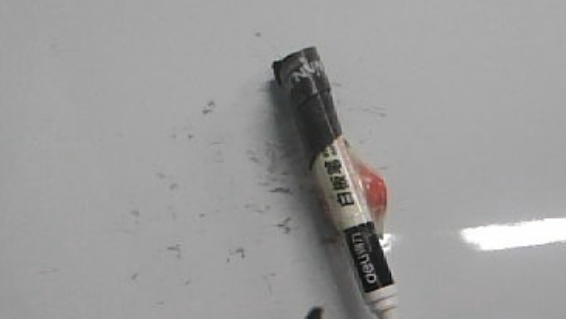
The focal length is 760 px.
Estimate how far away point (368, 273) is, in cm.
31.3
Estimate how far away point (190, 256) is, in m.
0.342
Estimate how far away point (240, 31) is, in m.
0.354
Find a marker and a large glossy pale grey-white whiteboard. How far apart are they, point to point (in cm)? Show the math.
Marker: at (302, 75), depth ≈ 32.3 cm
Large glossy pale grey-white whiteboard: at (61, 209), depth ≈ 34.3 cm
Gap in the image plane ≈ 12.3 cm
Depth gap = 34.3 − 32.3 = 2.0 cm
Total distance = √(gap in the image plane² + depth gap²) = √(12.3² + 2.0²) = 12.5 cm
